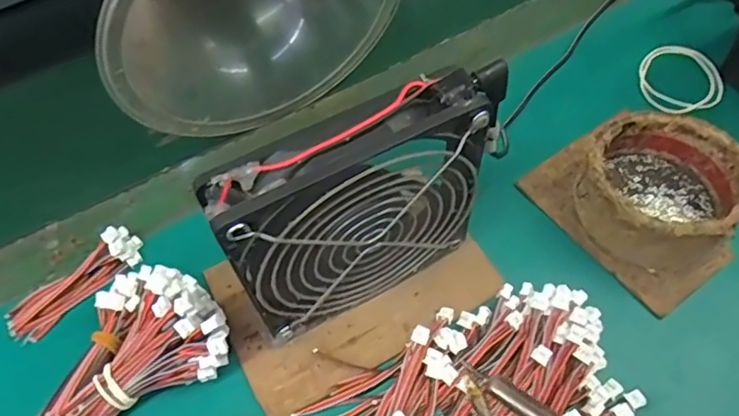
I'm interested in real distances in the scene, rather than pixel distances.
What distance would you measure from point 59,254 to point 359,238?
20.3 cm

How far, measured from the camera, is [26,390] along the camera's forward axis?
0.294 meters

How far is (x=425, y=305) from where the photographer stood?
0.303 meters

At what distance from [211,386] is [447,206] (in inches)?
5.99

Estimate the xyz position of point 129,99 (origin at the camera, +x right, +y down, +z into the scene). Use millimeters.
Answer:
(-128, -58, 297)

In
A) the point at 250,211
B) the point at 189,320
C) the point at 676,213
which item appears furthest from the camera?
the point at 676,213

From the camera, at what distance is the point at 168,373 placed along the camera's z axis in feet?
0.891

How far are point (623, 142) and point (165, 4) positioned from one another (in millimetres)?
289

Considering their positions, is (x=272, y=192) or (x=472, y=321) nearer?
(x=272, y=192)

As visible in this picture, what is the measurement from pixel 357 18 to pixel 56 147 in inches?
12.70

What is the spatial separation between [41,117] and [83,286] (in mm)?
252

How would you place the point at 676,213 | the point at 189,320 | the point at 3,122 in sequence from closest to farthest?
the point at 189,320 < the point at 676,213 < the point at 3,122

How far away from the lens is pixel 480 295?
0.302m

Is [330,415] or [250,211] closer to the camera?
[250,211]

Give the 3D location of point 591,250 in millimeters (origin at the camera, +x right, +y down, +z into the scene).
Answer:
(127, 24, 319)

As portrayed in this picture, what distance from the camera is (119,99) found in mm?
293

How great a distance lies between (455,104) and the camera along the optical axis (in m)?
0.220

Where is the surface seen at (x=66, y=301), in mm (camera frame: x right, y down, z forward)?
(-171, 53, 315)

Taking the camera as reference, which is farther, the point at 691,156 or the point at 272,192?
the point at 691,156

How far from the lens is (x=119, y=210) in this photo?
0.351 metres

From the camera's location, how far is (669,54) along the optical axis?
40.1 cm

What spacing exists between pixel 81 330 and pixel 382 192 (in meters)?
0.199

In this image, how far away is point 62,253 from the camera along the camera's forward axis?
33.6cm
